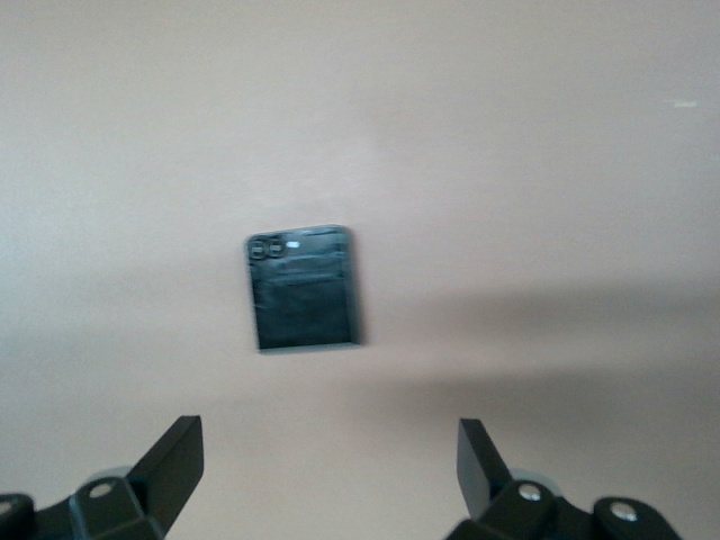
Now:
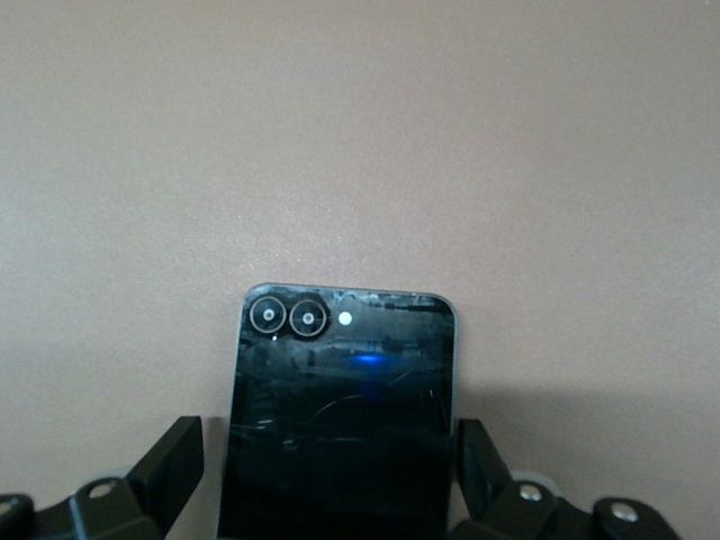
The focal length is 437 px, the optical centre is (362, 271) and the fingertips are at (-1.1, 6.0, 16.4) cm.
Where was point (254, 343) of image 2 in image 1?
[255, 264]
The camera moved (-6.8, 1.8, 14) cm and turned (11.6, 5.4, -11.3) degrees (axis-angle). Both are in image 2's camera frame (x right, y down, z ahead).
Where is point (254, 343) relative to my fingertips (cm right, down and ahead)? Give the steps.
Match in image 1: (255, 264)
Lens distortion: small
Without the rotation = (255, 264) rotated by (-11.6, -5.4, 11.3) degrees = (203, 328)
Parallax in x = 203 - 254 = -51 px
Pixels from centre = 203 - 362 = -159 px
Depth = (focal length · move right - pixels from centre · move ahead) / parallax = (437 · (-6.8) - (-159) · 14) / (-51) = (-2971.6 - (-2226)) / (-51) = -745.6 / (-51) = 14.6 cm
Right of the camera = (x - centre x) · depth / focal length = (254 - 362) · 14.6 / 437 = -3.6 cm
Down from the camera = (y - centre y) · depth / focal length = (343 - 271) · 14.6 / 437 = 2.4 cm
Offset = (right, down, depth) - fingertips = (-3.6, 2.4, 14.6) - (-1.1, 6.0, 16.4) = (-2.5, -3.6, -1.8) cm
Would closing now pinch that exact spot? no
